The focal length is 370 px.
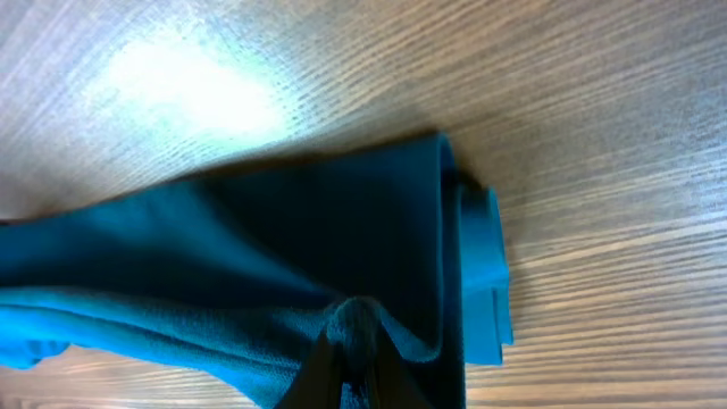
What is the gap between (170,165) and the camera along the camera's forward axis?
0.261 metres

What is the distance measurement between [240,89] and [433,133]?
0.113 metres

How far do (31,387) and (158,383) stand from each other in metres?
0.409

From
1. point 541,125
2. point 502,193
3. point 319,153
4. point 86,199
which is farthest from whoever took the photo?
point 86,199

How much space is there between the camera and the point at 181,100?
0.229 metres

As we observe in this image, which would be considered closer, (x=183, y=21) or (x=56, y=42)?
(x=183, y=21)

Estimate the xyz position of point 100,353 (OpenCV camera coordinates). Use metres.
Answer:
(-0.342, 0.198, 0.480)

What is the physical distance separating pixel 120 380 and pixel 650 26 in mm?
654

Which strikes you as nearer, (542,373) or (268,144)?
(268,144)

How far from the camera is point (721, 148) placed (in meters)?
0.154

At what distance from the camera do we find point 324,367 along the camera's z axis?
67mm

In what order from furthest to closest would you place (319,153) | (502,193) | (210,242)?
(210,242) > (319,153) > (502,193)

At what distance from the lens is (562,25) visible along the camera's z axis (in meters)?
0.149

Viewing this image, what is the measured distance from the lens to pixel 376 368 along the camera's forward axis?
67 millimetres

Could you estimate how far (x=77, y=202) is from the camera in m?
0.322

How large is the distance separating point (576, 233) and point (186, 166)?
24.6 centimetres

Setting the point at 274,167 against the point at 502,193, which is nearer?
the point at 502,193

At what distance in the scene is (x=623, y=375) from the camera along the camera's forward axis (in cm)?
23.0

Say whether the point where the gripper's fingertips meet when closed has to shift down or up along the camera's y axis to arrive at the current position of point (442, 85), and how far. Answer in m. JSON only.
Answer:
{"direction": "up", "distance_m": 0.091}

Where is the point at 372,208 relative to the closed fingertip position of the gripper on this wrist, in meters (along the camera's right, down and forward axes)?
(0.007, -0.032, 0.100)

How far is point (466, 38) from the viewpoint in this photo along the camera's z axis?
162 mm

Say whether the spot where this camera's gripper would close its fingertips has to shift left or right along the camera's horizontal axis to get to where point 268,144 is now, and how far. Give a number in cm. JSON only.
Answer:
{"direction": "left", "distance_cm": 5.6}

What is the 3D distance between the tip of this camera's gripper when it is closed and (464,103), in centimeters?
12.7

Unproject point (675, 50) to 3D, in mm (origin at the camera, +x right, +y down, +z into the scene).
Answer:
(123, -60, 142)

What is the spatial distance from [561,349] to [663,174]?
0.128m

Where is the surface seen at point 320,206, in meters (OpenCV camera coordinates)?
(-0.023, 0.002, 0.214)

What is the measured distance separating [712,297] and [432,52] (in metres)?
0.189
